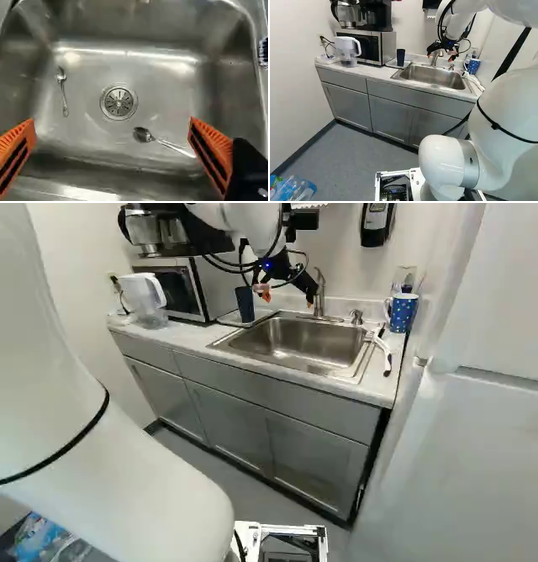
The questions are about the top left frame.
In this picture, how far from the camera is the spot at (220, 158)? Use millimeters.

Approximately 141 millimeters.

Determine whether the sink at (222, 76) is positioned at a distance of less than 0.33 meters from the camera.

No

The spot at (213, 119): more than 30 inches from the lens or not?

No

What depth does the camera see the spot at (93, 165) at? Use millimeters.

The depth is 511 millimeters.

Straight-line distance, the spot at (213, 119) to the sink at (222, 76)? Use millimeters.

112 millimeters

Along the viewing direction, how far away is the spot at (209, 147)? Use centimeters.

15.6 centimeters or so.

